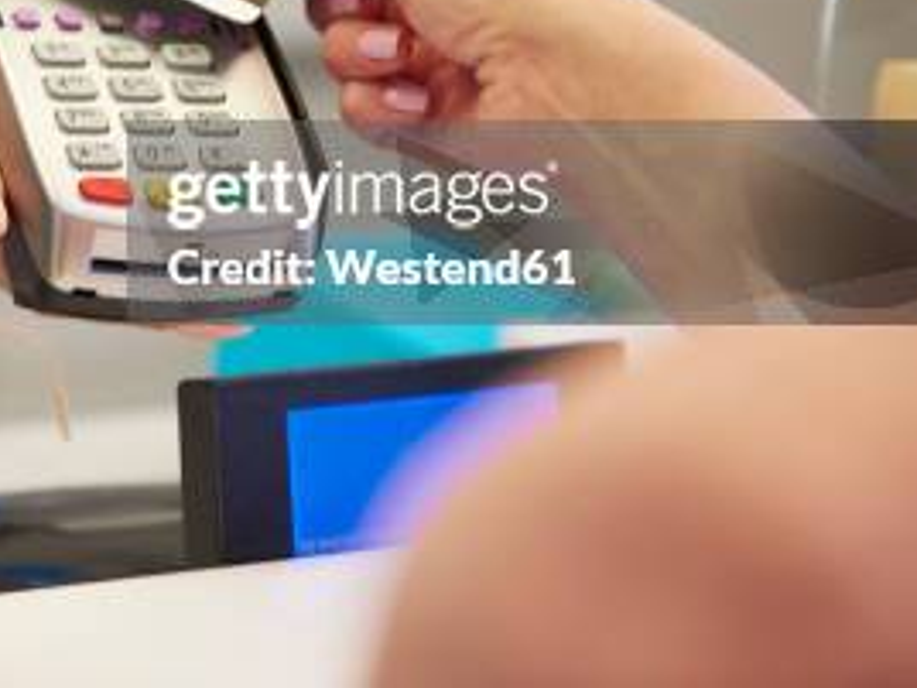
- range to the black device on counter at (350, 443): 39.1 in
